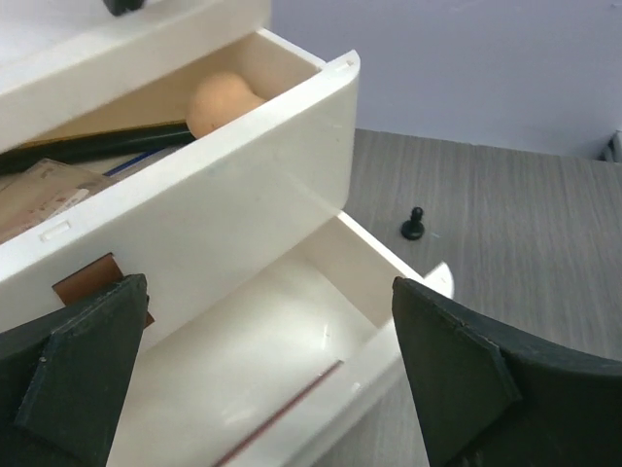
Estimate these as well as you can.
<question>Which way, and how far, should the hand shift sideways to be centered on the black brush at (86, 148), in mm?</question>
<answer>93 mm to the left</answer>
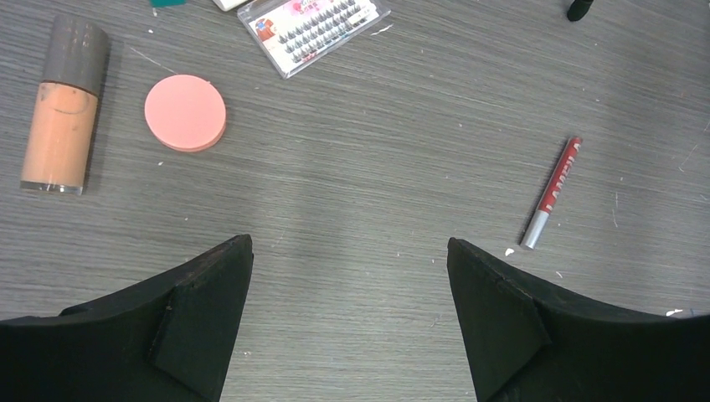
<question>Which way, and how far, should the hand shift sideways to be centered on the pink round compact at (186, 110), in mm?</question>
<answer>120 mm to the left</answer>
